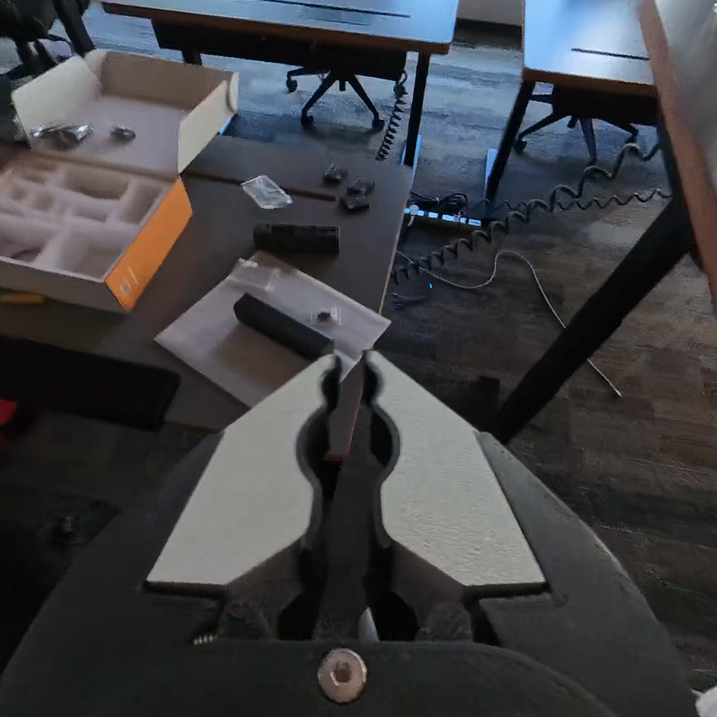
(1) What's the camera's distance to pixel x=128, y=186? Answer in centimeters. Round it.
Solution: 81 cm
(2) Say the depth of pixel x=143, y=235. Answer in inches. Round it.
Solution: 29 in
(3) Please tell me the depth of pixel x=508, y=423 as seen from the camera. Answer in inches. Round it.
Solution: 44 in
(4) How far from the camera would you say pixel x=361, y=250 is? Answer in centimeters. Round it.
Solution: 85 cm
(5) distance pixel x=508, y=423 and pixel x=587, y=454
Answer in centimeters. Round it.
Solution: 46 cm
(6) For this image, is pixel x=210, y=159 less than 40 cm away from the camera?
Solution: No
